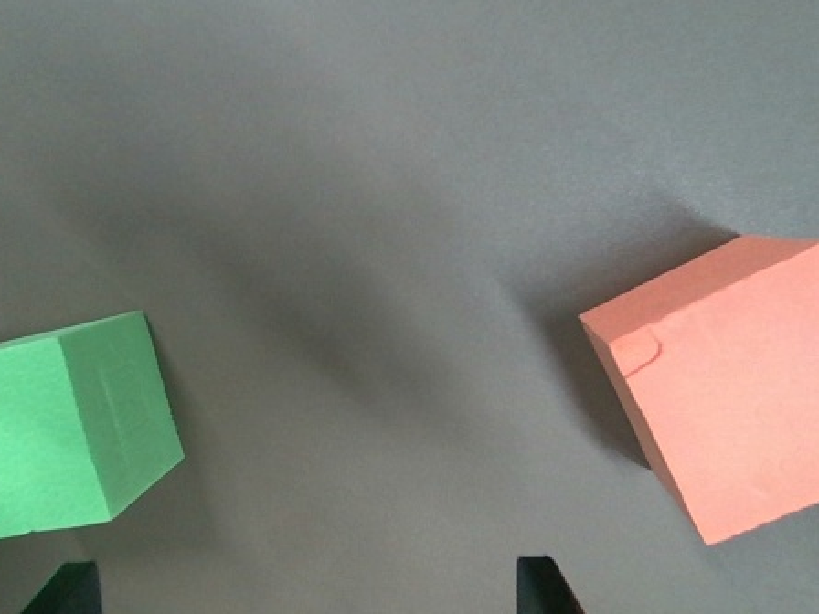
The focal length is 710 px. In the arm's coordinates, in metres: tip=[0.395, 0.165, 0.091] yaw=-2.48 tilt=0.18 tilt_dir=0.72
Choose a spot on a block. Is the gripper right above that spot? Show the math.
Block: at (757, 390)
Where the gripper would land: (371, 439)
Error right in the picture ≈ 0.108 m
Error up in the picture ≈ 0.036 m
Picture right, in the arm's axes = (cos(yaw), sin(yaw)) = (cos(-2.48), sin(-2.48)) = (-0.789, -0.614)
Picture up, in the arm's axes = (-sin(yaw), cos(yaw)) = (0.614, -0.789)
Move = error right · picture right + error up · picture up = 0.108 · (-0.789, -0.614) + 0.036 · (0.614, -0.789) = (-0.063, -0.095) m
Goal = tip + move = (0.395, 0.165) + (-0.063, -0.095) = (0.332, 0.070) m
Distance to move = √((-0.063)² + (-0.095)²) = 0.114 m
Lined up (within 0.02 m)? 0.114 ≥ 0.02, so no
